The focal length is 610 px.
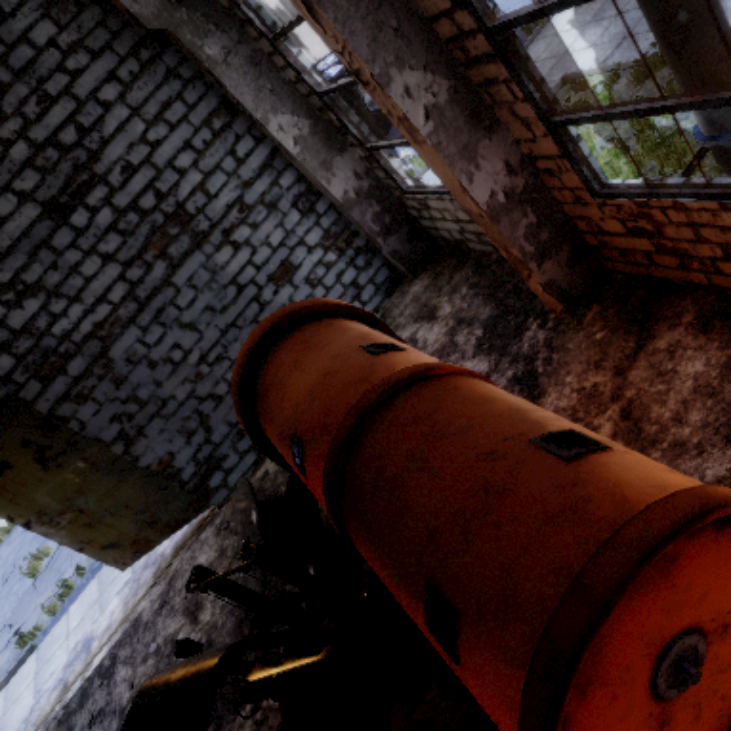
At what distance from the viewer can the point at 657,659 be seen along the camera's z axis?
10.9 feet

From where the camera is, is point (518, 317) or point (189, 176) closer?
point (518, 317)

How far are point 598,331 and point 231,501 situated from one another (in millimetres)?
7253

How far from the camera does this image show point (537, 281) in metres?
7.31

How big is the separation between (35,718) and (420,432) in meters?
11.2

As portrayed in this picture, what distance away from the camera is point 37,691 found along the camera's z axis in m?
13.2

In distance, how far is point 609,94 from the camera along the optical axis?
1105 centimetres

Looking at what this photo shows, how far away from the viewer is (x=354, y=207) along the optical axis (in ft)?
34.6

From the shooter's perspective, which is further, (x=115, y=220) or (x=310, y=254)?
(x=310, y=254)

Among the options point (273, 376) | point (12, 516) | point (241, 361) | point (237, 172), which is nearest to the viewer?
point (273, 376)

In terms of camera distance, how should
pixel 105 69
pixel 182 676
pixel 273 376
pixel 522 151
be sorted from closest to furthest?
pixel 182 676
pixel 522 151
pixel 273 376
pixel 105 69

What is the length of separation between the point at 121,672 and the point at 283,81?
9.79 meters

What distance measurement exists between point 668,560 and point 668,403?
314cm

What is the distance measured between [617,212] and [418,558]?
435 cm

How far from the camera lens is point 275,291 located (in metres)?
10.8

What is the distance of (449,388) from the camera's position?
5.31m

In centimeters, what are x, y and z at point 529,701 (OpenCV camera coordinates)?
(85, 173, 306)

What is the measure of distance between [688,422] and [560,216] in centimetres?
287

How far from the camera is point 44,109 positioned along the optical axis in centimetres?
891

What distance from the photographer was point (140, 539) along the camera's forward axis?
1216 cm

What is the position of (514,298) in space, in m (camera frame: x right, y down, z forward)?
(2.21, -0.98, 8.74)

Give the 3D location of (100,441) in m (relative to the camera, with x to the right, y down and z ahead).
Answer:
(-4.17, 1.22, 10.29)

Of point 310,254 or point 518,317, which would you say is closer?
point 518,317
